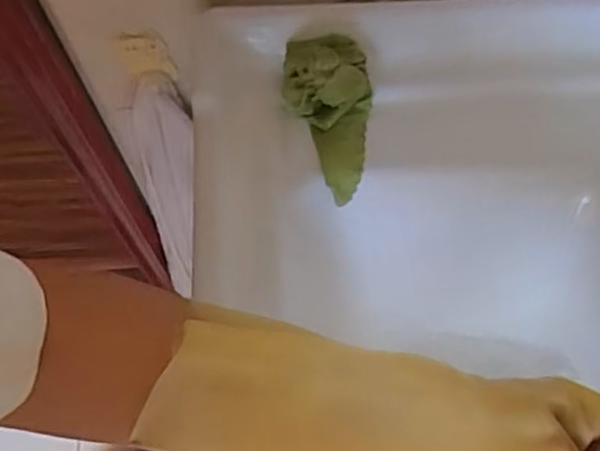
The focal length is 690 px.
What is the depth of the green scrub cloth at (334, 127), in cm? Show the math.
Opposite edges: (309, 36), (345, 205)
Actual size ≈ 14.0 cm
Apparent size = √((345 − 309)² + (205 − 36)²) = 173 px
Distance from the camera = focal length × actual size ÷ apparent size = 690 × 14.0 ÷ 173 = 55.8 cm
